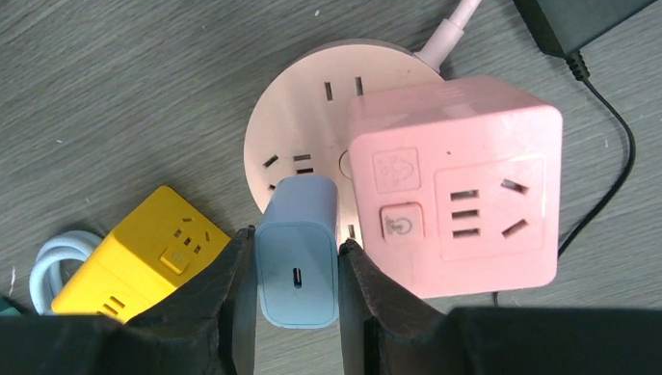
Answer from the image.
Is the point at (365, 14) less than 4 in from the camera?
No.

the point at (21, 355) vs the point at (347, 163), which is further away
It's the point at (347, 163).

Compared with the point at (463, 178), is the point at (587, 250) farther from the camera?
Yes.

Is the point at (658, 27) more remote from the camera than the point at (303, 324)?
Yes.

what's the real distance the point at (658, 27) to the point at (463, 178)
Round it.
Roughly 5 in in a straight line.

